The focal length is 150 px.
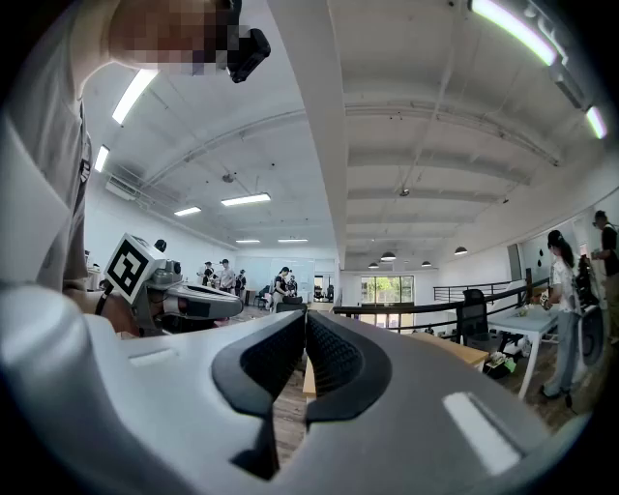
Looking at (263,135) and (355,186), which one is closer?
(263,135)

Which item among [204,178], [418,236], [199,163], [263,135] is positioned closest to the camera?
[263,135]

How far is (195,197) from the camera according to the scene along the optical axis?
4.265 meters

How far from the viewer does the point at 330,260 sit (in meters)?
6.244

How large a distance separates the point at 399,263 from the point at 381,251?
1.069 metres

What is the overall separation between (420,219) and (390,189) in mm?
2327

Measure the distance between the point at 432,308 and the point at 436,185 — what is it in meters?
3.643

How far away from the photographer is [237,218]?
6.005 metres

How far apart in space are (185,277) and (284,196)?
205.17 inches

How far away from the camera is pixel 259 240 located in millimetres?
6658

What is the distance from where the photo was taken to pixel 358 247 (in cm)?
669.0

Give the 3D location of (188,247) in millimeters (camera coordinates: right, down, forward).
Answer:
(-5086, 156, 5145)

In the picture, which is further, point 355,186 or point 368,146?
point 355,186

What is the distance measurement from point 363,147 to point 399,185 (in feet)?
5.711

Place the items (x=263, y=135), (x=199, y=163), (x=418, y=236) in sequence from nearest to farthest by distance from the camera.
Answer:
(x=263, y=135) < (x=199, y=163) < (x=418, y=236)

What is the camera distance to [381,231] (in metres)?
6.079

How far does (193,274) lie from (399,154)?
26.208 ft

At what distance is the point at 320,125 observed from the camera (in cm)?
77.5

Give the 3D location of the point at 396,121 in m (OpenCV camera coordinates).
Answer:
(1.425, -2.001, 1.769)

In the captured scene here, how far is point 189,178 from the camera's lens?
3.291 metres

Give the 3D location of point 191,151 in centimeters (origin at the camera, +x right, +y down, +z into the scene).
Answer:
(-233.7, -184.2, 217.1)

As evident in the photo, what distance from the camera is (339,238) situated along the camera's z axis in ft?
9.554

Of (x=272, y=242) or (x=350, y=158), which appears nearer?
(x=350, y=158)
